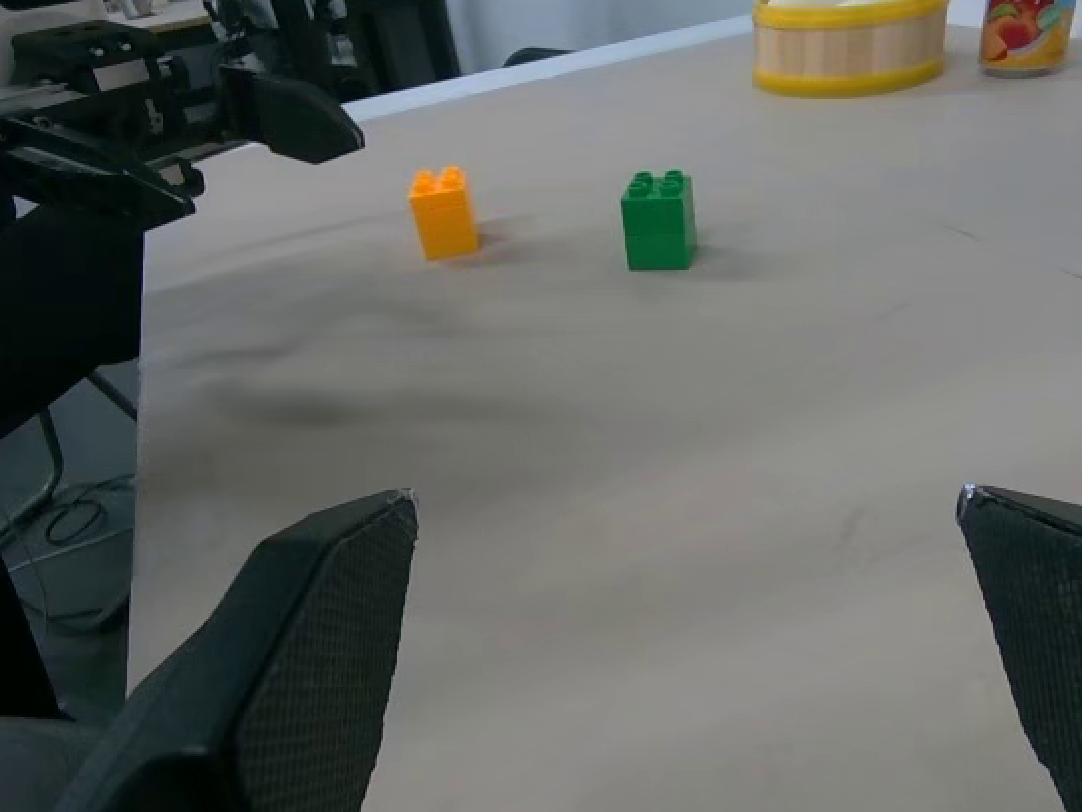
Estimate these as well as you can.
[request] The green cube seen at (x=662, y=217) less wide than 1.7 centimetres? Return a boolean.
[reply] False
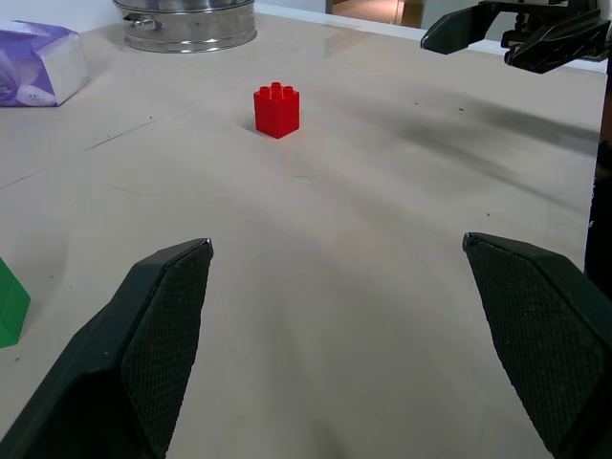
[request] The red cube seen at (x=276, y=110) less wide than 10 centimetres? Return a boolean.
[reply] True
